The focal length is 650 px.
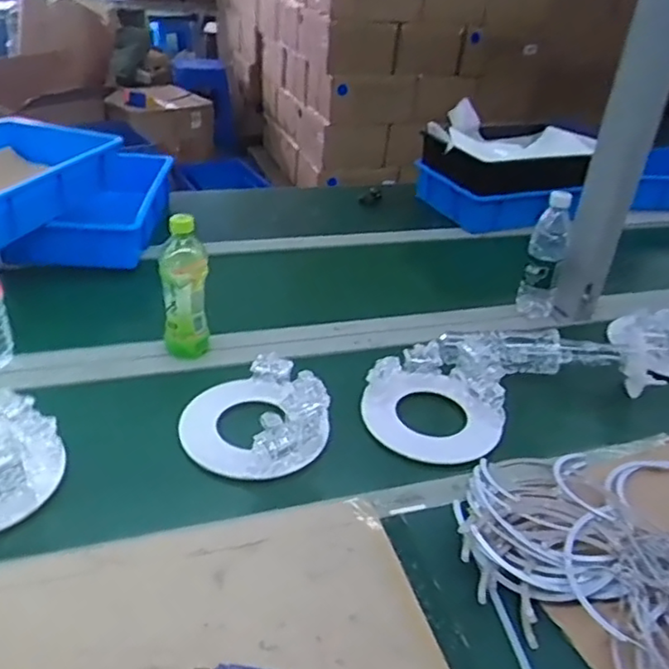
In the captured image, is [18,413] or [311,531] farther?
[18,413]

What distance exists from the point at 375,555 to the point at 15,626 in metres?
0.362

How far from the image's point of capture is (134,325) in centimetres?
130.9

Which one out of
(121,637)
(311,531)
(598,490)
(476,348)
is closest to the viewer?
(121,637)

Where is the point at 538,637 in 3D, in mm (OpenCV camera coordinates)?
(198, 295, 634)

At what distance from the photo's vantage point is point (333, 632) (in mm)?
629

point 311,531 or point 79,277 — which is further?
point 79,277

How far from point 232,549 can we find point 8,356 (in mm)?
506

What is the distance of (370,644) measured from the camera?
0.619 metres

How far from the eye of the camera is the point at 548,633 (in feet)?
2.096

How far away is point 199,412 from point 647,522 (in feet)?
1.849

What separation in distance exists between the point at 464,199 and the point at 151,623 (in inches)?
45.88

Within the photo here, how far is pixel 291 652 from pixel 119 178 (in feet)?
3.268

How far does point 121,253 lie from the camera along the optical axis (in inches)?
49.48

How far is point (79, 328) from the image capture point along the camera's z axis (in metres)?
1.294

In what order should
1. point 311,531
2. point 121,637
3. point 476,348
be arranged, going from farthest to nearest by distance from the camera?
1. point 476,348
2. point 311,531
3. point 121,637

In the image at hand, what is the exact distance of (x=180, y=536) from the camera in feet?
2.289

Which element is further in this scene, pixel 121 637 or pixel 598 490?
pixel 598 490

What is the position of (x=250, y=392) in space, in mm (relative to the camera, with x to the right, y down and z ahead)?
(-118, 81, 919)

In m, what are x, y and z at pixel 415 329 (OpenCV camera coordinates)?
(0.136, -0.008, 1.096)

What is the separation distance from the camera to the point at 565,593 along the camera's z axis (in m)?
0.667

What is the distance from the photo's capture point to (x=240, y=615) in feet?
2.067

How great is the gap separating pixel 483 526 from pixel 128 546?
1.256ft
